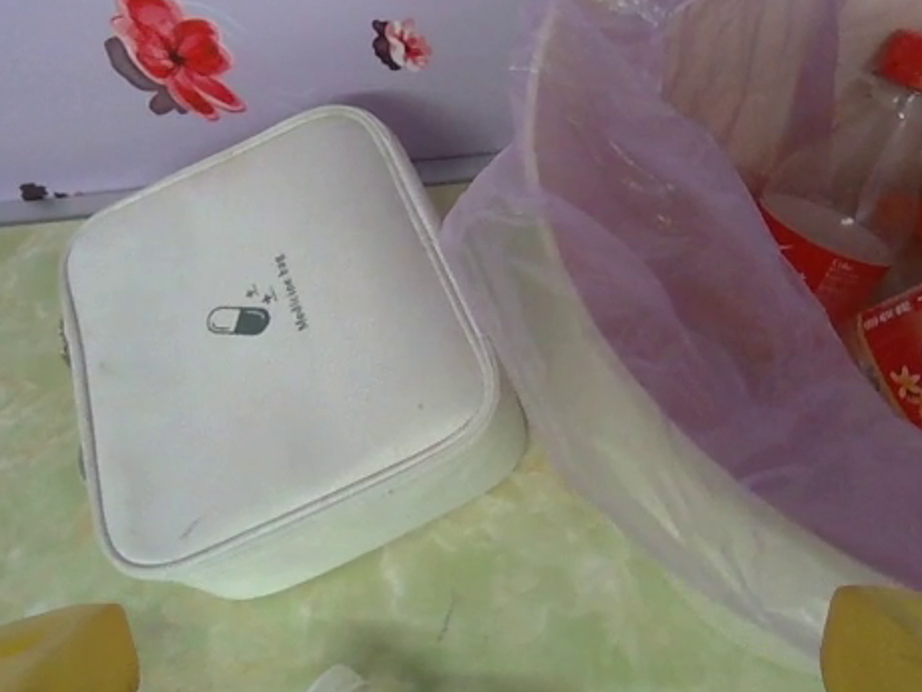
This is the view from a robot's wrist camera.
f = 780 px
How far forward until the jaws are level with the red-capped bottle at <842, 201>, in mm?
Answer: 264 mm
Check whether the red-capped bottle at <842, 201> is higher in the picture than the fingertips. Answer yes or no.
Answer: yes
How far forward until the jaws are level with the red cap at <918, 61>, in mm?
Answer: 246 mm
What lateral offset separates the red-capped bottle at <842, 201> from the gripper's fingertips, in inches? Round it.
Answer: right: 7 in
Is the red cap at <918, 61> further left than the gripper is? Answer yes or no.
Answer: no
